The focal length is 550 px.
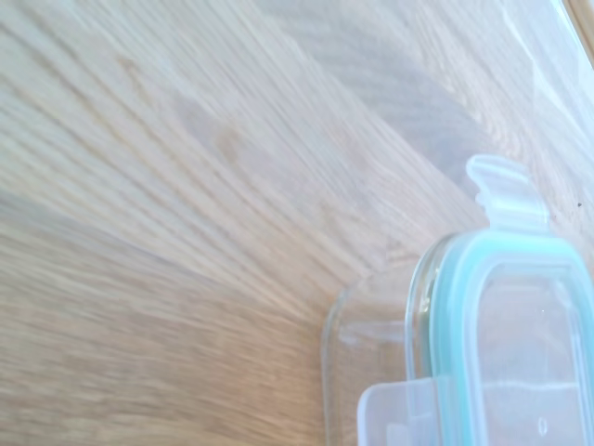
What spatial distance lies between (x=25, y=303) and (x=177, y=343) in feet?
0.139

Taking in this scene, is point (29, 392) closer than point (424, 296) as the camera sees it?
Yes

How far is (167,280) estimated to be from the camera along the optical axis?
15.8cm

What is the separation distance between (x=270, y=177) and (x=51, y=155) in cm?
7.6

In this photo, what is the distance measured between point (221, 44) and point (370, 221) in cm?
9.4

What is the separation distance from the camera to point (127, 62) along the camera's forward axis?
16.1 centimetres

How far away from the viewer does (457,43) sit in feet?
1.092

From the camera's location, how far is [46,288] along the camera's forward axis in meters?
0.133

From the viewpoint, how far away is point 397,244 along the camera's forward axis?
249mm

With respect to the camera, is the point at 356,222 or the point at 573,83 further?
the point at 573,83

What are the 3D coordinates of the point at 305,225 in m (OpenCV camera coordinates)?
(0.000, 0.000, 0.205)

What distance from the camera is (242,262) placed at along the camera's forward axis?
0.590 ft

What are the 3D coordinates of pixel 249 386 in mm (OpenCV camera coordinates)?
(-17, 50, 173)

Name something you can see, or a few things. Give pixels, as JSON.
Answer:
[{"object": "lid", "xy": [506, 343]}]

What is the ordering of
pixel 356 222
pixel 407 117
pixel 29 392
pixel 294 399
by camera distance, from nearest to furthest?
pixel 29 392 < pixel 294 399 < pixel 356 222 < pixel 407 117

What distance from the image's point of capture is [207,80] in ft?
0.599

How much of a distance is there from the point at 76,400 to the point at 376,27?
0.211m

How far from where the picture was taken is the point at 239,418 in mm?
169
